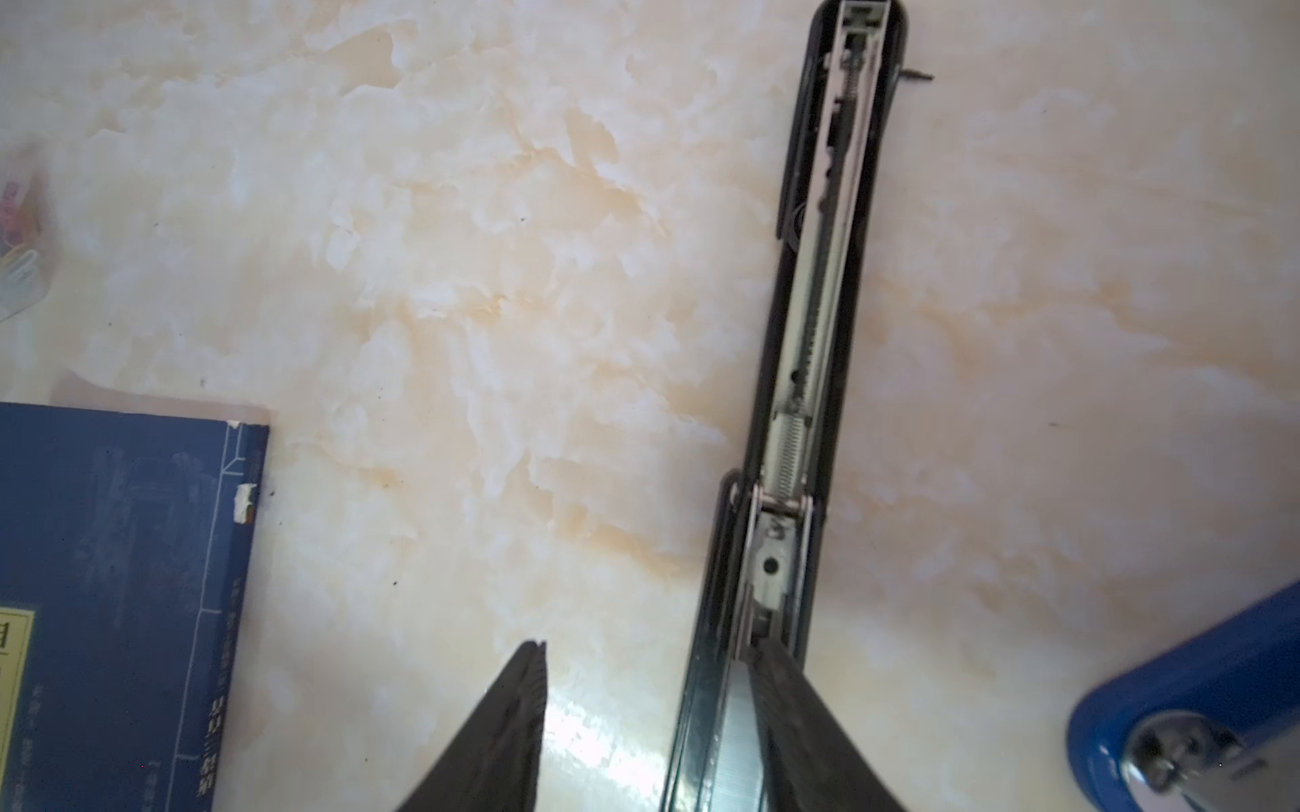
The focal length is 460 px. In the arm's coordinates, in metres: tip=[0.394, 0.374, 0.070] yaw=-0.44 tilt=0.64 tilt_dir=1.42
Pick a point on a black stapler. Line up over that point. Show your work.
Black stapler: pixel (810, 337)
Going straight down, the gripper lands at: (677, 595)
Gap right in the image ≈ 0.042 m
Gap up in the image ≈ 0.071 m
Image right, in the arm's axes = (cos(yaw), sin(yaw)) = (cos(-0.44), sin(-0.44)) = (0.905, -0.426)
Image up, in the arm's axes = (-sin(yaw), cos(yaw)) = (0.426, 0.905)
Move = gap right × image right + gap up × image up = 0.042 × (0.905, -0.426) + 0.071 × (0.426, 0.905) = (0.068, 0.046) m
New position = tip + move = (0.394, 0.374) + (0.068, 0.046) = (0.462, 0.420) m
Length of the move = √(0.068² + 0.046²) = 0.082 m
Already lined up (within 0.02 m)? 0.082 ≥ 0.02, so no
